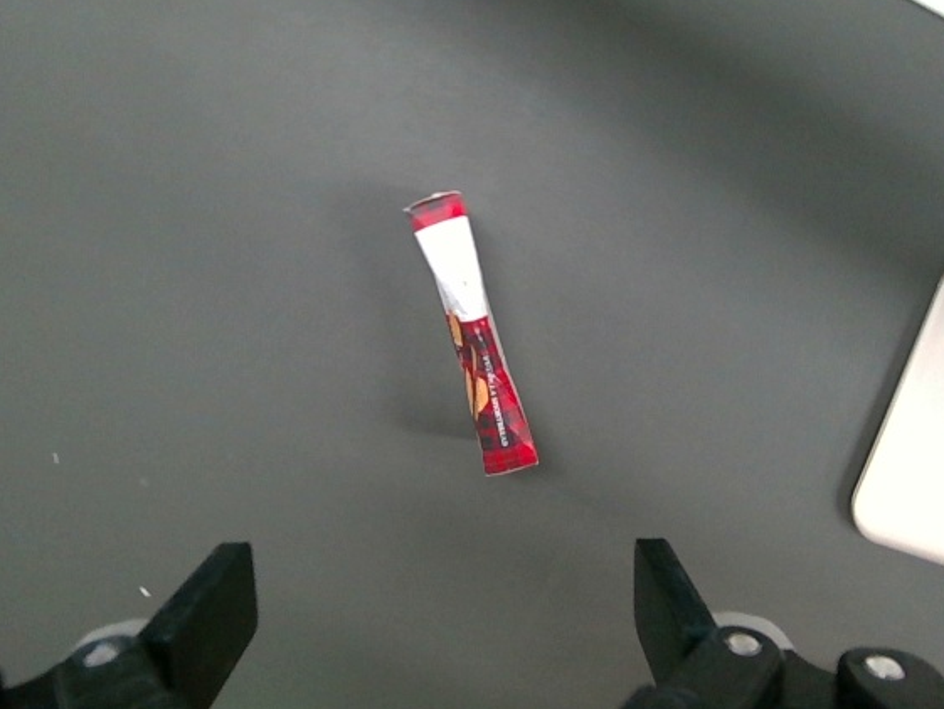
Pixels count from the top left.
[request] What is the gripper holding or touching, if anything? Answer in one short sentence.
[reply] The gripper isn't holding anything.
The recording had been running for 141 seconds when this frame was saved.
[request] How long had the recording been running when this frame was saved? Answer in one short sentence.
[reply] It had been running for 141 seconds.
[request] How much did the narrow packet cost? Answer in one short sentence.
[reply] I can't tell the packet's price from the photo.
[request] I need the distance between the fingertips and the red cookie box near <475, 337>.
[reply] 0.318 metres.
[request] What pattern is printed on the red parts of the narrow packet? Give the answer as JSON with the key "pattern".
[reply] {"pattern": "plaid"}
